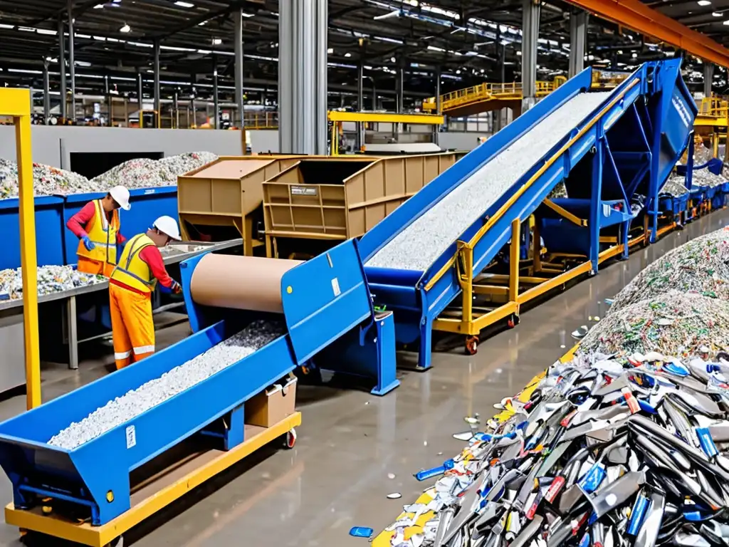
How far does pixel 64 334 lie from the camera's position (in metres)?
7.14

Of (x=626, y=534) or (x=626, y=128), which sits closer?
(x=626, y=534)

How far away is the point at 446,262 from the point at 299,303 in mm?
2223

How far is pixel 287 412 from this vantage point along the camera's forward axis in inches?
203

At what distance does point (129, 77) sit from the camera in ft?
120

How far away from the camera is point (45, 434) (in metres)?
4.07

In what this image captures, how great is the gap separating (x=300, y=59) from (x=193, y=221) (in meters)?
3.13

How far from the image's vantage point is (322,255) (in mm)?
5469

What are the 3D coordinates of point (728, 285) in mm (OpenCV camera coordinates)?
(3322, 107, 6793)

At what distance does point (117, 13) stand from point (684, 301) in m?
22.5

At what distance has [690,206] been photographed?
17375mm

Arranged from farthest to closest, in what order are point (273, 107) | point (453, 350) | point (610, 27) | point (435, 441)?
point (273, 107) → point (610, 27) → point (453, 350) → point (435, 441)

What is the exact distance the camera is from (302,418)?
19.0ft

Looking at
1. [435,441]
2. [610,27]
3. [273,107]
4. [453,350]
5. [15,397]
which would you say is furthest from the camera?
[273,107]

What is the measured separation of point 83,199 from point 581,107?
22.8 feet

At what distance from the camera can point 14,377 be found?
6258 millimetres

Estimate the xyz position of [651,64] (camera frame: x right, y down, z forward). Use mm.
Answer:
(4445, -3233, 11523)

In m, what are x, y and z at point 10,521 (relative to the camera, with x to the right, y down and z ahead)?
(-1.85, 1.29, 3.90)

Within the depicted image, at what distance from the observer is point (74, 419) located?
14.0 ft

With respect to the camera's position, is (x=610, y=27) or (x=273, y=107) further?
(x=273, y=107)

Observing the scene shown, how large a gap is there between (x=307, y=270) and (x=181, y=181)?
5005mm

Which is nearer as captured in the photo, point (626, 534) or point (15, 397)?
point (626, 534)

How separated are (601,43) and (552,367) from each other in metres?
32.7
